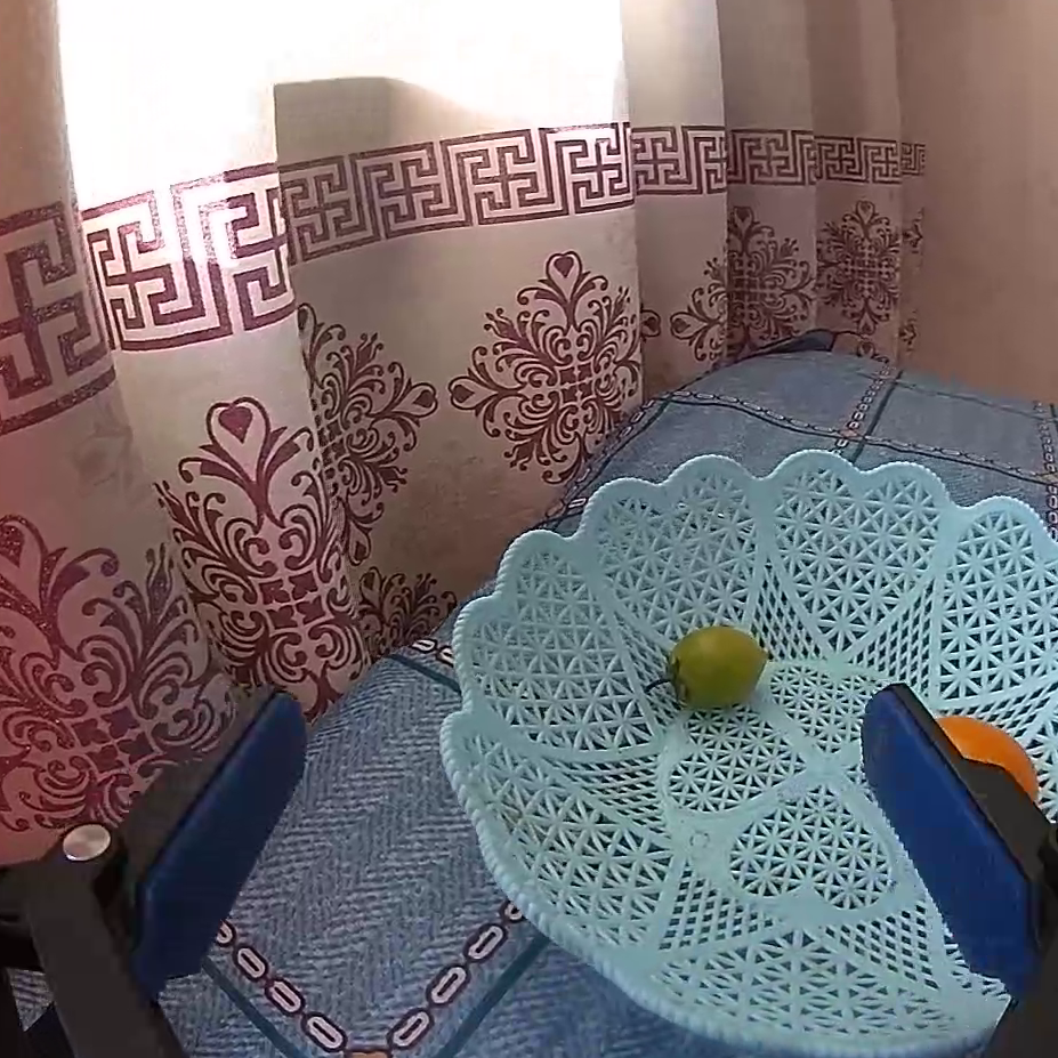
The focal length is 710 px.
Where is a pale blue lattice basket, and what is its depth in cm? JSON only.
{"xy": [815, 847], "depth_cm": 17.4}
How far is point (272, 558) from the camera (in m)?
0.223
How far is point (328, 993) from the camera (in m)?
0.142
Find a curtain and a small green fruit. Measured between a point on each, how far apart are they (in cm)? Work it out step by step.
Curtain: at (153, 434), depth ≈ 20.1 cm
Small green fruit: at (718, 664), depth ≈ 22.0 cm
Difference across the image ≈ 19.9 cm
Depth difference = 22.0 − 20.1 = 1.9 cm
Distance = √(difference across the image² + depth difference²) = √(19.9² + 1.9²) = 20.0 cm
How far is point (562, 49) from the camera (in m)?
0.326
